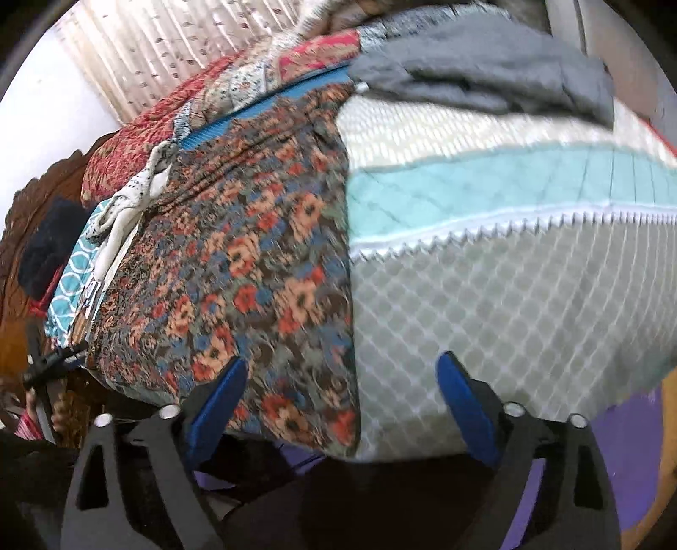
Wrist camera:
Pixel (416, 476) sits 10 cm from the camera.
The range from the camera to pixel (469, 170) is 18 cm.
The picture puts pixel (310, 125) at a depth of 29 cm.
